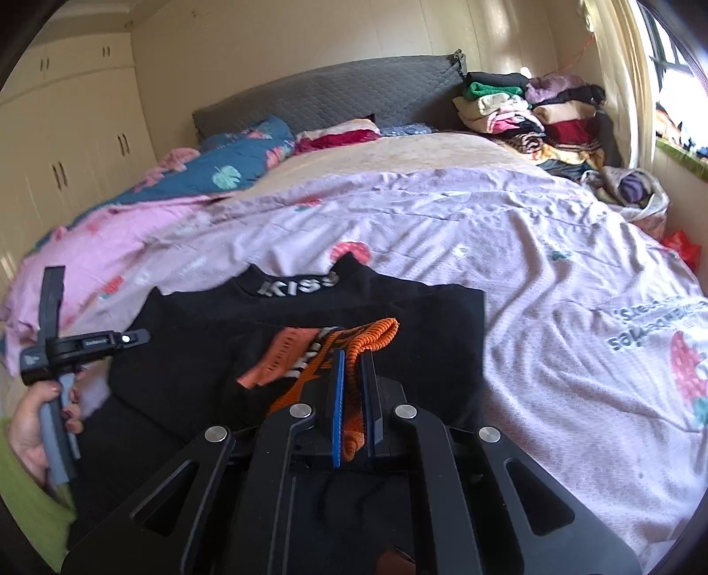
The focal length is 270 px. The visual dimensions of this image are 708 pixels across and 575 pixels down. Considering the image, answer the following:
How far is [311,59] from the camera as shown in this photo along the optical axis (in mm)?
1525

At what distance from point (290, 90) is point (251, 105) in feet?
1.103

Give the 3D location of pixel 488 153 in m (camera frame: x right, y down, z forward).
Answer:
(0.505, -0.506, 0.823)

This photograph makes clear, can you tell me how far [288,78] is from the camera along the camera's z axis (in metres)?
1.553

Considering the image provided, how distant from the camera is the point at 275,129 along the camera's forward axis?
1391mm

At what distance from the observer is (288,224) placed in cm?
49.1

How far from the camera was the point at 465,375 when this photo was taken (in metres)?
0.171

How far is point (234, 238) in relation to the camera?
1.540 ft

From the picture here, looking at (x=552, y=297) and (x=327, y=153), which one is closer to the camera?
(x=552, y=297)

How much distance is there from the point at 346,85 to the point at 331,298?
6.268 feet

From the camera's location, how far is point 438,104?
4.865 feet

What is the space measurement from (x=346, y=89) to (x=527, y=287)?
6.295 feet

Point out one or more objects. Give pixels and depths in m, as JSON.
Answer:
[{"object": "lilac printed quilt", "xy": [508, 248], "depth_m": 0.308}]

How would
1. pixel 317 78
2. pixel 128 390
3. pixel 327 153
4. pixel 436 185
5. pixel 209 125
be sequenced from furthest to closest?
pixel 209 125
pixel 317 78
pixel 327 153
pixel 436 185
pixel 128 390

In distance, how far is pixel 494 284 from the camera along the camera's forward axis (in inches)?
10.30

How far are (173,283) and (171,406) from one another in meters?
0.281

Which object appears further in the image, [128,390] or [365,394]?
[128,390]

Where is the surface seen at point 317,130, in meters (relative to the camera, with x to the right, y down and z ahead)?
(-0.229, -1.075, 1.591)
